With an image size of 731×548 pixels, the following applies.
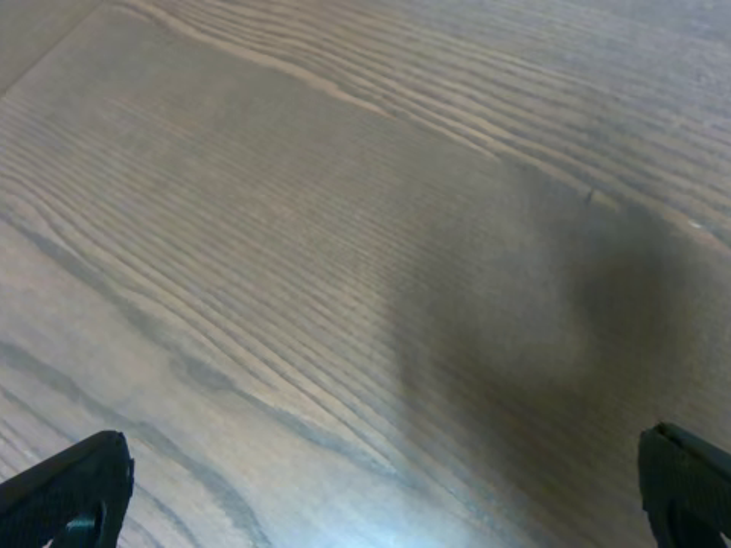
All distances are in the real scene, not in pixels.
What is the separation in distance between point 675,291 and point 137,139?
0.354 metres

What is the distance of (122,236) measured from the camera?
325 millimetres

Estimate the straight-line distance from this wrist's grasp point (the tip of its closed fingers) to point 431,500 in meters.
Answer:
0.153

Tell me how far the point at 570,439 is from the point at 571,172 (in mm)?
149

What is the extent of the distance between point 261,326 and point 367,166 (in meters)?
0.117

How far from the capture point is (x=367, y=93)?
334mm

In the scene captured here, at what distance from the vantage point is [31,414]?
28.8 centimetres

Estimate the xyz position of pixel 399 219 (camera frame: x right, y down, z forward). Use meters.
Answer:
(0.021, -0.032, 0.290)

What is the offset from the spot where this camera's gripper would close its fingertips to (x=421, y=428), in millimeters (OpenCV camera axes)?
(22, 42, 146)

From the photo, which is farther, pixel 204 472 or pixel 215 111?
pixel 215 111

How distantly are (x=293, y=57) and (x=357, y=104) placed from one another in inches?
2.76

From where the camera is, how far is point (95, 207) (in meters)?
0.339

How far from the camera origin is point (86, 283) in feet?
1.038

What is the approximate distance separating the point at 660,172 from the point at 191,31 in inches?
13.89

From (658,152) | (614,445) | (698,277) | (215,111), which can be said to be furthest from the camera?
(215,111)

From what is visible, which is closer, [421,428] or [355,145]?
[421,428]

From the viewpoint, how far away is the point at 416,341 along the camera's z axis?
25.9cm

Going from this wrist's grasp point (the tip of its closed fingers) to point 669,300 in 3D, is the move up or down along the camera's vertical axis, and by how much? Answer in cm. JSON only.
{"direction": "up", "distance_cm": 2.0}

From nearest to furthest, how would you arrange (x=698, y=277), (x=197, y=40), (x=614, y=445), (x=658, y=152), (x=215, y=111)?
1. (x=614, y=445)
2. (x=698, y=277)
3. (x=658, y=152)
4. (x=215, y=111)
5. (x=197, y=40)

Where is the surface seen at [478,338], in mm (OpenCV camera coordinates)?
(59, 34, 253)

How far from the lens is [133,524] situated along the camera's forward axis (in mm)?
252

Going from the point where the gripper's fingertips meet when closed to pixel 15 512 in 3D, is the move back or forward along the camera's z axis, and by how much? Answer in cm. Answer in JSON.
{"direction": "back", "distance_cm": 2.4}

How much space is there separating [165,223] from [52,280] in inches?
3.09

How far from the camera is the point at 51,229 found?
34.0 cm

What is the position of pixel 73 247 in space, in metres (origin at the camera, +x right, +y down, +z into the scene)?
(-0.187, -0.017, 0.329)

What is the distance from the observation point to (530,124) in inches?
11.76

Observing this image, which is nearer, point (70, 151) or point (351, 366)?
point (351, 366)
